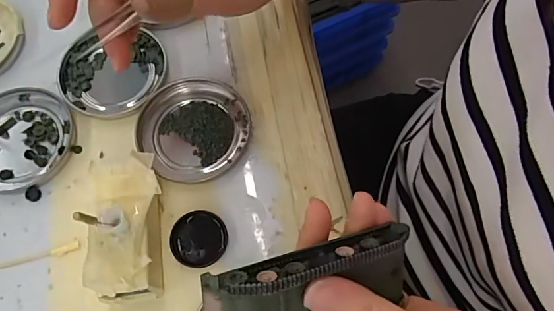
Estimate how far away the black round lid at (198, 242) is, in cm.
27.9
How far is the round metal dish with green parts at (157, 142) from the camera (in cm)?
30.7
